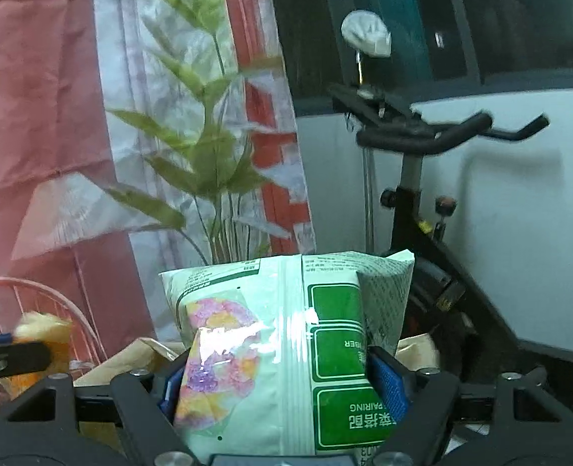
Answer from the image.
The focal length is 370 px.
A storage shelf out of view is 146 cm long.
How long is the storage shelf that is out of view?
The storage shelf is 146 cm long.
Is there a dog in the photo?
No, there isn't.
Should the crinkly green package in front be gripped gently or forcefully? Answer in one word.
Gently
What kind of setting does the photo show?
It shows an indoor room with tall leafy greenery and pale wall panels in the background.
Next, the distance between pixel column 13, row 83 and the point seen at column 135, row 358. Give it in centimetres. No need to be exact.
around 51 cm
